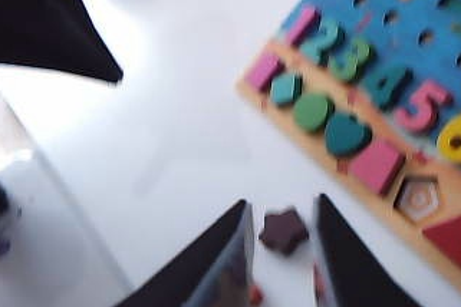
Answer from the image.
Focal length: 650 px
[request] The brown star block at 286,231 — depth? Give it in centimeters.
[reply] 39.4 centimeters
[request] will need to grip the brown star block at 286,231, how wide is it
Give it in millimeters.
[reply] 26 millimeters
